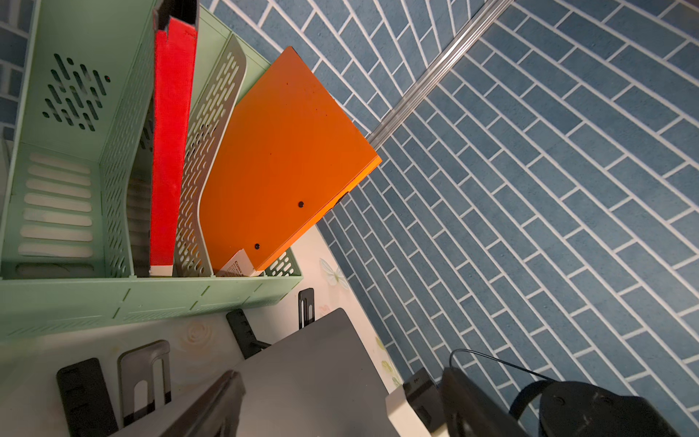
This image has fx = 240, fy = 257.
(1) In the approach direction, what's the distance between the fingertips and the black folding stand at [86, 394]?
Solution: Looks like 8.3 centimetres.
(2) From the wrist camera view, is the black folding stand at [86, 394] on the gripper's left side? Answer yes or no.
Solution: yes
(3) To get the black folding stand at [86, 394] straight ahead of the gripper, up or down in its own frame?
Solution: It's down.
